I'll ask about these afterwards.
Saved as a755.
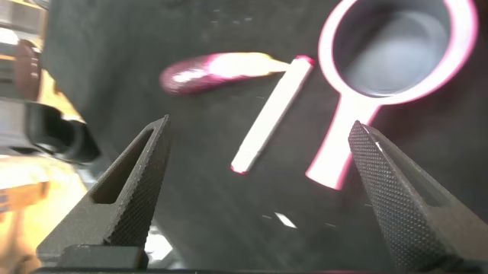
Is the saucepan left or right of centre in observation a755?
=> Right
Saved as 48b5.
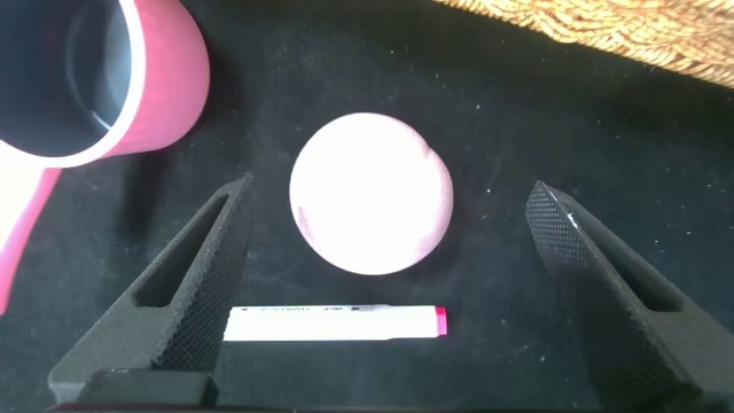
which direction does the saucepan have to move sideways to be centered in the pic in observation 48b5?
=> Right
